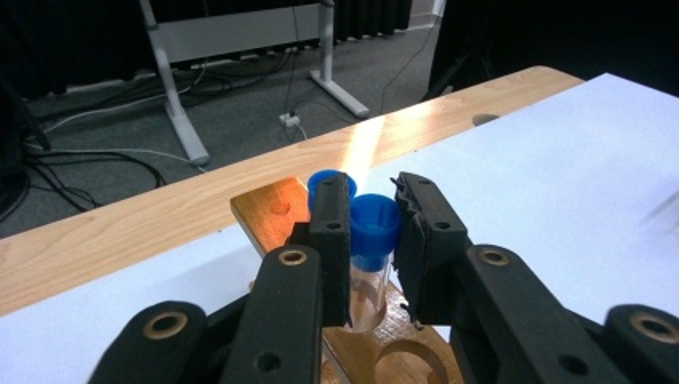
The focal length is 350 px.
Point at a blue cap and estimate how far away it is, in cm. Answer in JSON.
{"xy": [375, 215], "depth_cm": 9.9}
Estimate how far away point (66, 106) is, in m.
1.557
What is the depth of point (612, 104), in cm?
44.4
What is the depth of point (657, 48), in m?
0.824
